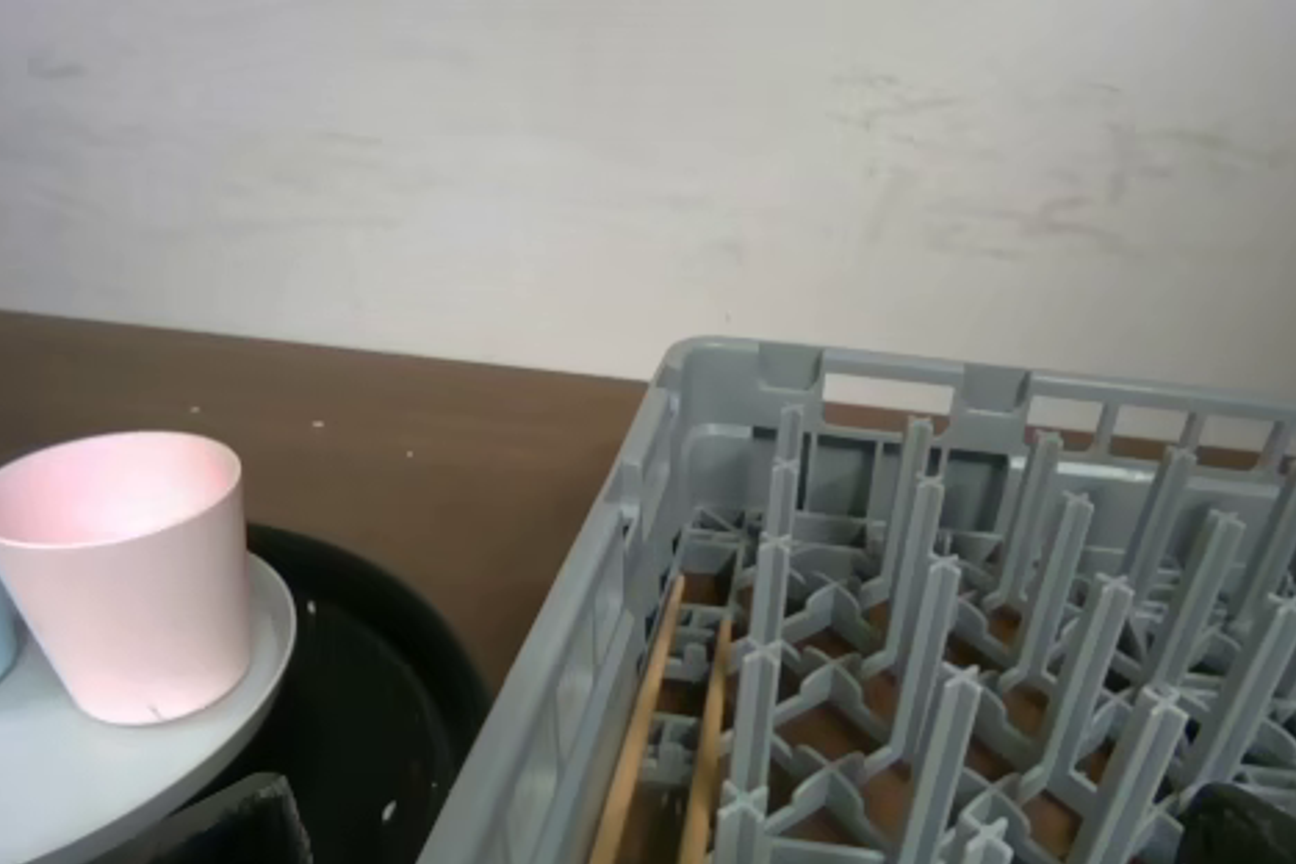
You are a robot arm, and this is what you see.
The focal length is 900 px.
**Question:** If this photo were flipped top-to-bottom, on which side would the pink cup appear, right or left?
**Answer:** left

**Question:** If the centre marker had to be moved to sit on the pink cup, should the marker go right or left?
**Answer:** left

